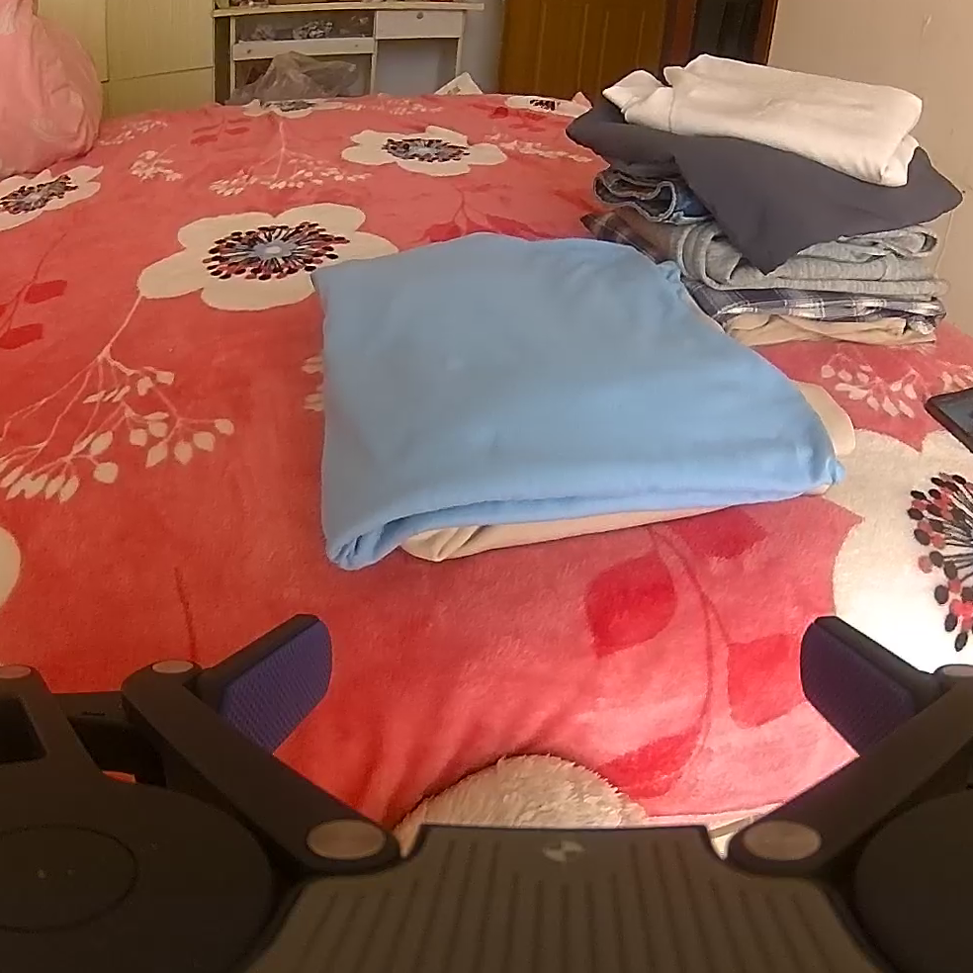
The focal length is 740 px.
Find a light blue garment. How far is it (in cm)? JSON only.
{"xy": [497, 377], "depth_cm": 33.3}
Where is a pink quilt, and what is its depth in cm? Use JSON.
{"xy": [85, 471], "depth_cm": 35.2}
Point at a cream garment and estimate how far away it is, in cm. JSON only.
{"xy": [453, 542], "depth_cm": 32.1}
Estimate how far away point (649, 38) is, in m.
2.483
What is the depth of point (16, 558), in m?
0.291
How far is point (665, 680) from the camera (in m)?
0.299
